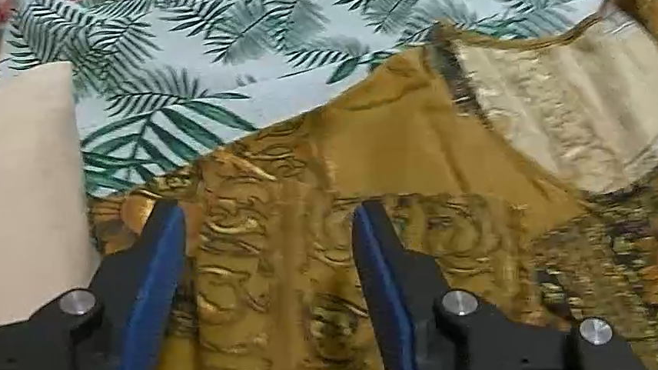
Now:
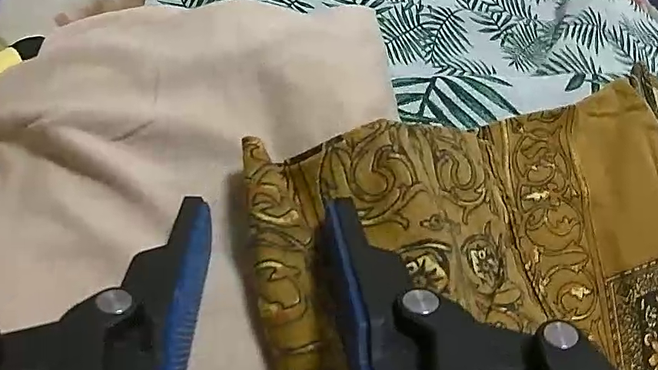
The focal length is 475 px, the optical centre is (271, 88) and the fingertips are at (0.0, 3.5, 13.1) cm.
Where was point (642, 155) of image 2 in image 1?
[421, 148]
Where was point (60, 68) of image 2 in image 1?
out of view
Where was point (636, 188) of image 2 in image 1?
[417, 191]
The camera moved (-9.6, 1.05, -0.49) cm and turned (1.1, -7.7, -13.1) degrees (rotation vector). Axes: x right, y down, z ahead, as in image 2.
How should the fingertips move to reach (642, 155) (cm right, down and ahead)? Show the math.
Match in image 1: (421, 148)
Lens distortion: too large to triangulate
Depth by eye: about 16.6 cm
Right of the camera: about 16.9 cm
Down from the camera: about 3.1 cm
Offset = (right, down, depth) - fingertips = (16.9, 3.1, 16.6) - (0.0, 3.5, 13.1) = (16.9, -0.4, 3.5) cm
Between the fingers? no
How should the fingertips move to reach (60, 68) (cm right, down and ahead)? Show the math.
Match in image 1: out of view, so can't triangulate
Depth by eye: about 14.4 cm
Right of the camera: about -6.9 cm
Down from the camera: about -0.7 cm
Offset = (right, down, depth) - fingertips = (-6.9, -0.7, 14.4) - (0.0, 3.5, 13.1) = (-6.9, -4.2, 1.3) cm
Between the fingers? no
